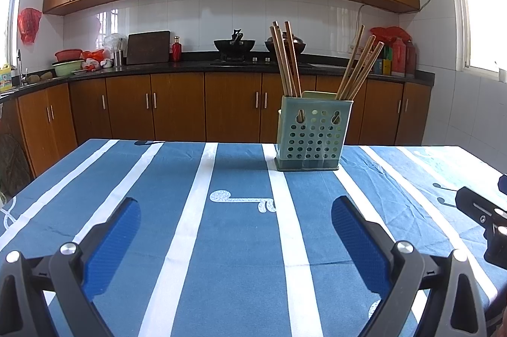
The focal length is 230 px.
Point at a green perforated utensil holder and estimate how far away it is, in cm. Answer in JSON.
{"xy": [310, 135], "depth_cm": 41.2}
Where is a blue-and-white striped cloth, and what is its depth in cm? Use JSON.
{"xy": [236, 273], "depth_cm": 21.5}
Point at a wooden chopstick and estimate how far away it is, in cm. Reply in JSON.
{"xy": [345, 76], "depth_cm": 36.4}
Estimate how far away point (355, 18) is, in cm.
185.5
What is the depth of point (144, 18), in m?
1.879
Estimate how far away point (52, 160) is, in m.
1.334
